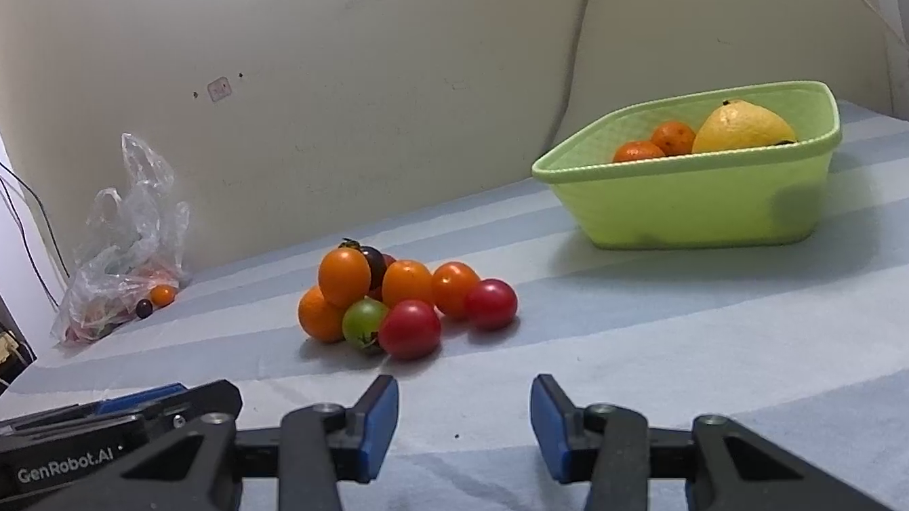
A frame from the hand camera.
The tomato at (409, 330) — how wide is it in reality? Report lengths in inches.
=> 1.2 inches
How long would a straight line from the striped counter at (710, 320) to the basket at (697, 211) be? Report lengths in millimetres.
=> 61 millimetres
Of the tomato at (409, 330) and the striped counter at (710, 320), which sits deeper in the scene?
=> the tomato
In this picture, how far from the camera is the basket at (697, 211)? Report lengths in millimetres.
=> 223 millimetres
